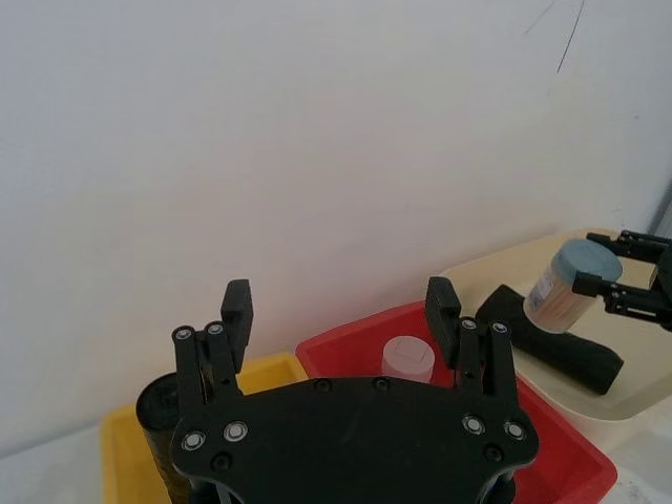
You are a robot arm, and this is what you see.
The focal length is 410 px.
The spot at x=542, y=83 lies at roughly 493 mm from the camera.
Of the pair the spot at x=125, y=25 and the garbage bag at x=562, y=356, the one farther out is the garbage bag at x=562, y=356.
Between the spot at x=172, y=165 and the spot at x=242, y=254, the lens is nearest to the spot at x=172, y=165.
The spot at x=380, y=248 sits 508 mm from the camera.
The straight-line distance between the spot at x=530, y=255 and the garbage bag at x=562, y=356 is 175 mm.
